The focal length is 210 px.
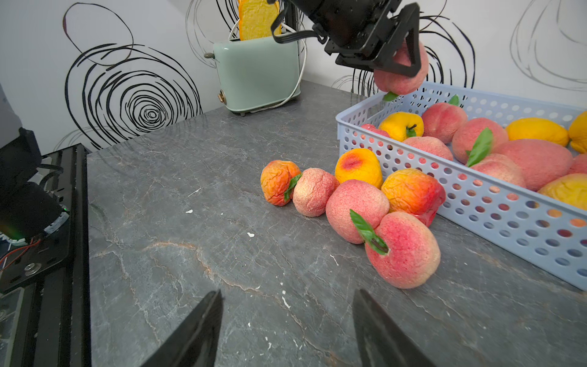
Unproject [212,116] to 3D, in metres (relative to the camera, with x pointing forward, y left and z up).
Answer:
(0.612, 0.223, 0.183)

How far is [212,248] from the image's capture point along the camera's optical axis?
0.913ft

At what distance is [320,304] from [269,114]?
1.594ft

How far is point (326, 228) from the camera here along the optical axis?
0.287 m

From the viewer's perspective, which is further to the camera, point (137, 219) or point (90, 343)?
point (137, 219)

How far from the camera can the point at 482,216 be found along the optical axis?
0.241 m

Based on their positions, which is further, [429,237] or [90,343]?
[90,343]

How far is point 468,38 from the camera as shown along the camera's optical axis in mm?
443

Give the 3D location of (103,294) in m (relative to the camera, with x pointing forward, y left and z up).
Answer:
(0.244, 0.218, -0.125)

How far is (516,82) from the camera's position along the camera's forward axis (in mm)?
413

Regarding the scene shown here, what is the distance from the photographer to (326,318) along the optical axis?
0.681ft

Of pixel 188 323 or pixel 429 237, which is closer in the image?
pixel 188 323

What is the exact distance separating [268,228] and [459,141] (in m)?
0.338

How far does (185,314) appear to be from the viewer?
22.1 centimetres

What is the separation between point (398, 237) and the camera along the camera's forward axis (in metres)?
0.195

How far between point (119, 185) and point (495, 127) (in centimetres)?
65.5

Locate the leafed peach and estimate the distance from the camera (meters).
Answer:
(401, 251), 0.191 meters

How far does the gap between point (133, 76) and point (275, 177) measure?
54.5cm
